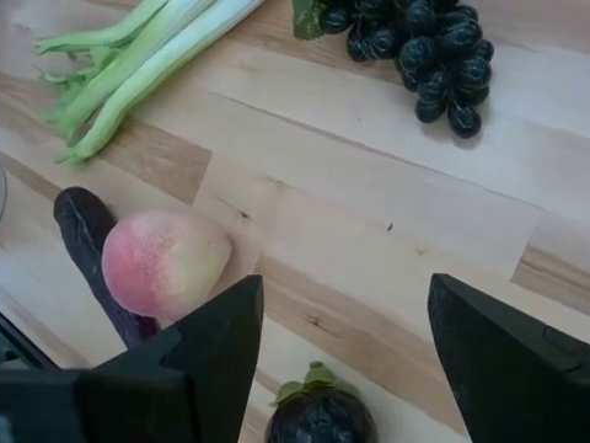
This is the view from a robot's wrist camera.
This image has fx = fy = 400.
Not the length, the width: how wide is the dark round fruit at (462, 116) in cm? Use a full sentence.
The dark round fruit at (462, 116) is approximately 1.7 cm in width.
please estimate depth for the aubergine at (321, 416)
Answer in cm. Use a full sentence.
The aubergine at (321, 416) lies at roughly 21.0 cm from the camera.
Estimate depth: the long green-white leek at (116, 36). Answer in cm. Use a full sentence.
The long green-white leek at (116, 36) sits 33.2 cm from the camera.
